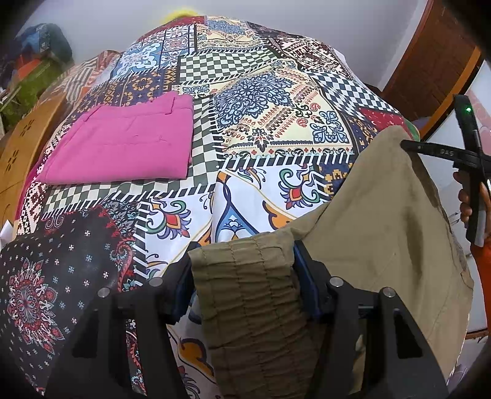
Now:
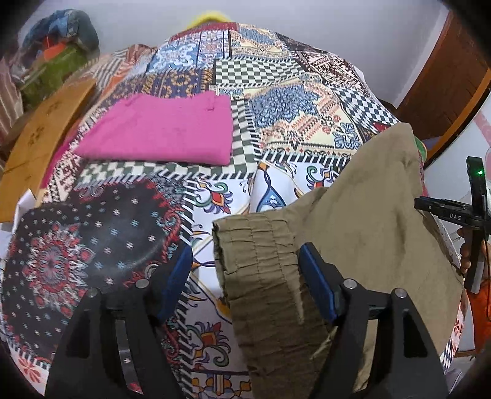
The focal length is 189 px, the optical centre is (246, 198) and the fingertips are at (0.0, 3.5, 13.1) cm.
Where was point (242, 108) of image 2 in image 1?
[206, 107]
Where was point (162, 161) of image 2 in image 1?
[116, 182]
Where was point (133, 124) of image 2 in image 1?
[89, 141]
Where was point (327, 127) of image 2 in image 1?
[303, 119]
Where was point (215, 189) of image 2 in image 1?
[171, 209]
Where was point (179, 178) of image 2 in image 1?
[133, 199]
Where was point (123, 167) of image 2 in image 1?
[81, 192]
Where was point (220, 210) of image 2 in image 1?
[178, 234]
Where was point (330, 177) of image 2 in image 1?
[310, 179]
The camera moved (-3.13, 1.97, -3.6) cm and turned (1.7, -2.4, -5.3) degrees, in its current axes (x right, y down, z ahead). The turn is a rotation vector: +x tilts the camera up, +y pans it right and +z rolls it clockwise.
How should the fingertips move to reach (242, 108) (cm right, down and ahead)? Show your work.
Match in image 1: (206, 107)
Lens distortion: too large to triangulate
Depth by eye ≈ 31.3 cm
Right of the camera ≈ -0.6 cm
Down from the camera ≈ -16.1 cm
Offset = (right, down, depth) - fingertips = (-0.6, -16.1, 31.3) - (0.0, 3.5, 13.1) = (-0.6, -19.6, 18.2) cm
Between the fingers? no
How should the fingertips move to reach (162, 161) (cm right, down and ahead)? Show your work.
Match in image 1: (116, 182)
Lens distortion: too large to triangulate
Depth by eye ≈ 22.2 cm
Right of the camera ≈ -10.7 cm
Down from the camera ≈ -4.6 cm
Offset = (right, down, depth) - fingertips = (-10.7, -4.6, 22.2) - (0.0, 3.5, 13.1) = (-10.7, -8.1, 9.1) cm
Between the fingers? no
